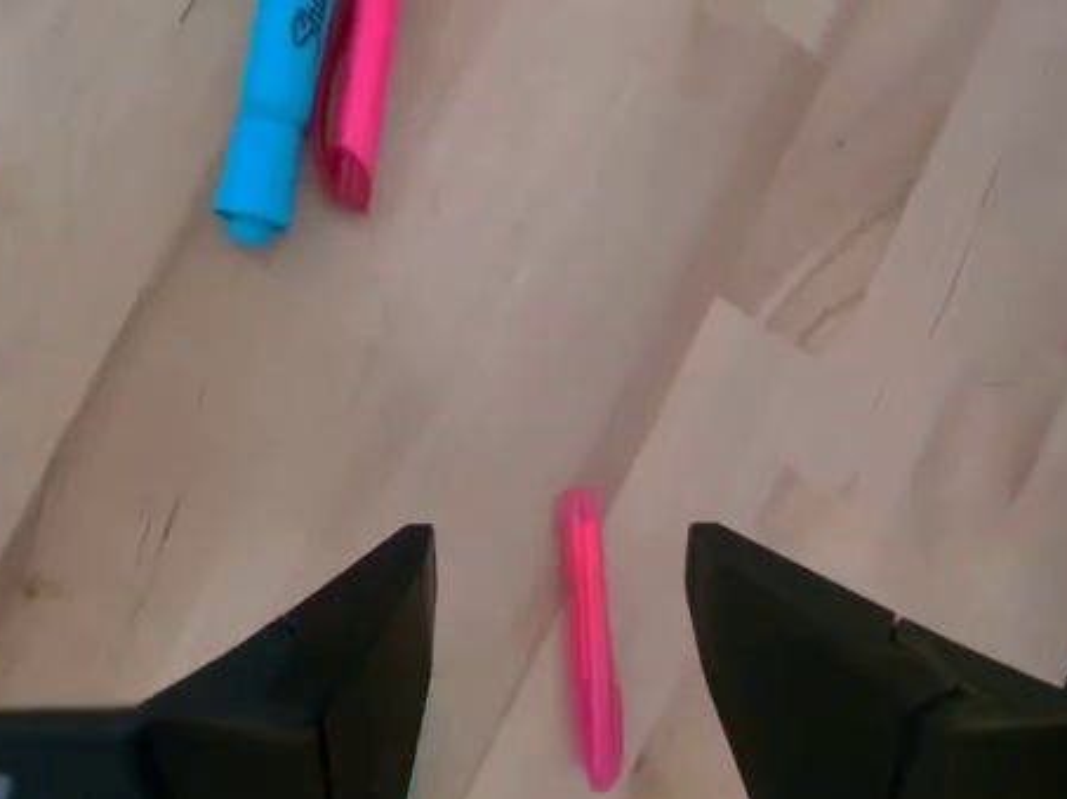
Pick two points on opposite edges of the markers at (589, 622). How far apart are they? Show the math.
Actual size ≈ 9.0 cm
Edge pixels: (578, 491), (604, 789)
Apparent size = sqrt((604 - 578)^2 + (789 - 491)^2) = 299 px
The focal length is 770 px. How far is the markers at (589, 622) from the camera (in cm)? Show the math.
Depth = focal length * actual size / apparent size = 770 * 9.0 / 299 = 23.2 cm
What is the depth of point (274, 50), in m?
0.17
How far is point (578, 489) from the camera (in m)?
0.22
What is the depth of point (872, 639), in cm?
7.0
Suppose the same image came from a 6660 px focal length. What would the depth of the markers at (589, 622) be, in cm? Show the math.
Depth = focal length * actual size / apparent size = 6660 * 9.0 / 299 = 200.5 cm
